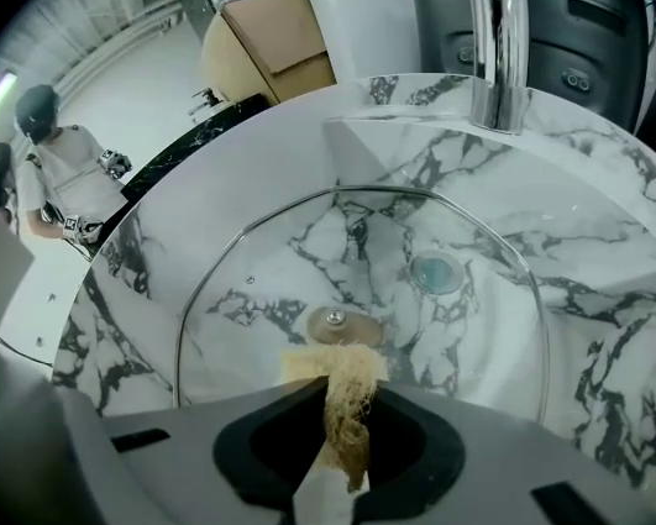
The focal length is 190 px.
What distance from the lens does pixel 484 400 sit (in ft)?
0.316

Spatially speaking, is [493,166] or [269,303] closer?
[493,166]

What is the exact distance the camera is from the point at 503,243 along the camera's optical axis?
5.37 inches

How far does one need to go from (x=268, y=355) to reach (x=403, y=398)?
15.4 centimetres

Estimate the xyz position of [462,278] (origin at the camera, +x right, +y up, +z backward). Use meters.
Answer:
(0.142, -0.014, -0.170)

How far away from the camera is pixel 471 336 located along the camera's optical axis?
0.132 meters

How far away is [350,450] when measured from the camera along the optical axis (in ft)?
0.229

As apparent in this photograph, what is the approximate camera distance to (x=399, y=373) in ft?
0.441

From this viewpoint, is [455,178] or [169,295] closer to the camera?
[455,178]

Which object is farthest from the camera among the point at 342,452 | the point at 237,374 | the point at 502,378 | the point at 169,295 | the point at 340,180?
the point at 340,180

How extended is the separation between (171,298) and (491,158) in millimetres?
362

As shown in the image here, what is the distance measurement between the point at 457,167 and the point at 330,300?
17.9cm

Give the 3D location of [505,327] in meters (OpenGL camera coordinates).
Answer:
(0.165, -0.056, -0.124)

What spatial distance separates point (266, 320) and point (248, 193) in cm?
15.4

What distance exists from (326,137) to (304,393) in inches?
11.36

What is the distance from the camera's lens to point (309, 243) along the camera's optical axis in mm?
269

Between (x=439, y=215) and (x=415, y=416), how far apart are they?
7.70 inches

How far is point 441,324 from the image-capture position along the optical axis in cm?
14.9

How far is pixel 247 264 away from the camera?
263 mm

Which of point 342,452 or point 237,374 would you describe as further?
point 237,374

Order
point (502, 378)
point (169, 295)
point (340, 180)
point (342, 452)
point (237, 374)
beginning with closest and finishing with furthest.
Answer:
point (342, 452) → point (502, 378) → point (237, 374) → point (169, 295) → point (340, 180)

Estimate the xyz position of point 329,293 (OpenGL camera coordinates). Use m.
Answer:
(0.001, -0.035, -0.207)

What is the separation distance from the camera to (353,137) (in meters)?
0.207
